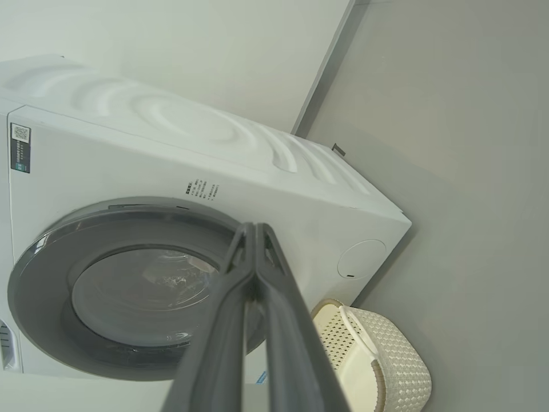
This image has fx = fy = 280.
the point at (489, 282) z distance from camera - 39.7 cm
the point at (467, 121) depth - 48.3 cm
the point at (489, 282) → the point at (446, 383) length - 15.0 cm
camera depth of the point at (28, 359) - 42.9 cm
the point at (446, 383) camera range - 40.5 cm
